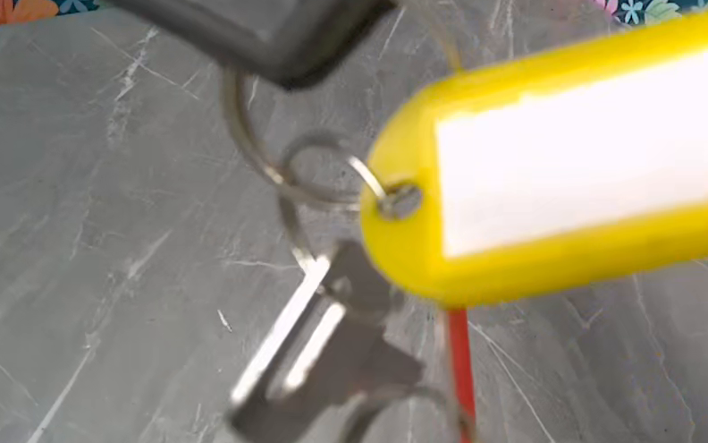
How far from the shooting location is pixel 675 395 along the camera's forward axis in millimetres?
389

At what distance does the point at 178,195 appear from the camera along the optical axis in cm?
49.8

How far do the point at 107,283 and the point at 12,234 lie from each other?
7.7cm

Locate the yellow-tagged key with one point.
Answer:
[314, 351]

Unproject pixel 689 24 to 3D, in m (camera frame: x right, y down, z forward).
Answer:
(0.031, -0.017, 0.051)

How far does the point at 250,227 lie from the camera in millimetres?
478

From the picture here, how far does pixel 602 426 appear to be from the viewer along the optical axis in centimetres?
37.7

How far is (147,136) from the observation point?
0.538m

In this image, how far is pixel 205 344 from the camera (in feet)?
1.371

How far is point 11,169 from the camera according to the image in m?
0.511

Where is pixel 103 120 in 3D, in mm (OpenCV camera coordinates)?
(-195, -77, 549)

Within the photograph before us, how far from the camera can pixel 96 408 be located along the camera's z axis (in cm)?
39.2
